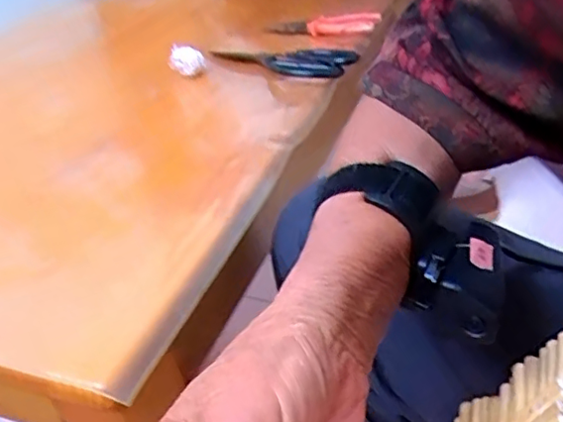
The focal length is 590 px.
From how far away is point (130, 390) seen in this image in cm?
31.8

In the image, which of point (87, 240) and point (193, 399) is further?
point (87, 240)

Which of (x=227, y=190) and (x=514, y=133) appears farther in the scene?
(x=227, y=190)

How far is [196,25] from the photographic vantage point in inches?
34.45

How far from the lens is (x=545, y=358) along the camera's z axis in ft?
1.163

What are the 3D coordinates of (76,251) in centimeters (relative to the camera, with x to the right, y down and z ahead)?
(-14.0, 2.7, 40.6)

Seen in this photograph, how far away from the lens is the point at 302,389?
19.7 centimetres

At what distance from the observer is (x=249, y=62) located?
2.097ft

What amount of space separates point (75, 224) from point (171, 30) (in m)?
0.504

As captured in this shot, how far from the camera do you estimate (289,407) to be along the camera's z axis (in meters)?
0.192

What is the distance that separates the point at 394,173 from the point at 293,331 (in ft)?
0.355

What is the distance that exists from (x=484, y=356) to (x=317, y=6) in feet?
2.173

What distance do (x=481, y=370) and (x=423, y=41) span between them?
0.247 m

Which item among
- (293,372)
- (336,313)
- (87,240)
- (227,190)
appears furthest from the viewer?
(227,190)

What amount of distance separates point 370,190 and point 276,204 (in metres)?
0.198

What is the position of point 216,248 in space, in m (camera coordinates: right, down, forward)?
(-0.044, 0.025, 0.402)

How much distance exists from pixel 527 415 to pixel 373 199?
0.158 m

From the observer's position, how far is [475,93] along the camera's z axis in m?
0.310

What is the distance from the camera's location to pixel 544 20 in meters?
0.257

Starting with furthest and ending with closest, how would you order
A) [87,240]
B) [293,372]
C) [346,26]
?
[346,26] → [87,240] → [293,372]

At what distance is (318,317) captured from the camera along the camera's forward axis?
0.222m

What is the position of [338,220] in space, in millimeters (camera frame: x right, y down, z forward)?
(26, 4, 272)
